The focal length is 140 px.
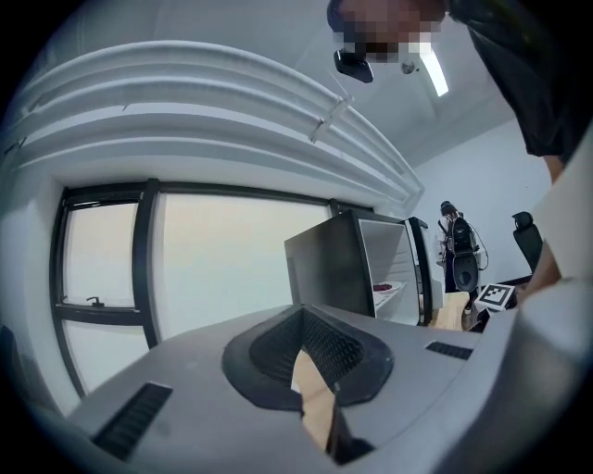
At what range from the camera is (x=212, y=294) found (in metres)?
0.80

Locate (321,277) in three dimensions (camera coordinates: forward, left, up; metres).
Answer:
(0.384, -0.067, -0.116)

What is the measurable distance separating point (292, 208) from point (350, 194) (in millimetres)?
725

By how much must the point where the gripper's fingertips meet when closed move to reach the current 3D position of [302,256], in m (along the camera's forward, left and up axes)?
(0.353, -0.006, -0.015)

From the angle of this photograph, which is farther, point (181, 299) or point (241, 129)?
point (241, 129)

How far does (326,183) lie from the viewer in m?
1.22

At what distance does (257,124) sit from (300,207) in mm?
809

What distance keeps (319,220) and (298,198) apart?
0.32 meters

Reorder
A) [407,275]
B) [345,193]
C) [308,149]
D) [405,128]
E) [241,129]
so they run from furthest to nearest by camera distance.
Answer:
[405,128]
[345,193]
[308,149]
[241,129]
[407,275]

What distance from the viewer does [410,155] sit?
229.4 centimetres

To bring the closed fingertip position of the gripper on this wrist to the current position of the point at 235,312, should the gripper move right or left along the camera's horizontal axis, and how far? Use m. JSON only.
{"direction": "left", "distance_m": 0.432}

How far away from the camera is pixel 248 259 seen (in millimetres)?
981

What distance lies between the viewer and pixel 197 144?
0.67 metres

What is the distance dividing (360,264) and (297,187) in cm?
107.2

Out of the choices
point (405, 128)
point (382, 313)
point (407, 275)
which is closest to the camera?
point (407, 275)

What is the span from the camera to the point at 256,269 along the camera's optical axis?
3.238ft

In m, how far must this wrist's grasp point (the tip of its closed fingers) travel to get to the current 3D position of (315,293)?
0.32

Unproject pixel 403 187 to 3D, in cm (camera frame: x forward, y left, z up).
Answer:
(187.8, -169.5, 79.3)

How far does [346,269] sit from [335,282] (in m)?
0.05

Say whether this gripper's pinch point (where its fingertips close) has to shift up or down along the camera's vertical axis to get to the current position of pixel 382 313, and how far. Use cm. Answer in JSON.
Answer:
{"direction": "down", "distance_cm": 32.1}

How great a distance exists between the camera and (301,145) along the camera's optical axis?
3.312 ft

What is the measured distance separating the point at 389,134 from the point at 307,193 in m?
2.35

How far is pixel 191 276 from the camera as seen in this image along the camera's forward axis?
2.495 feet

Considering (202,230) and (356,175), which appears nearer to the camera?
(202,230)

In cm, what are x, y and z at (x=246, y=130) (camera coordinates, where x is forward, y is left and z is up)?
(78.0, 34.7, 72.2)

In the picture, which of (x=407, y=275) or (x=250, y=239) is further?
(x=250, y=239)

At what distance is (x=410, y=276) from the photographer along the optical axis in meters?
0.48
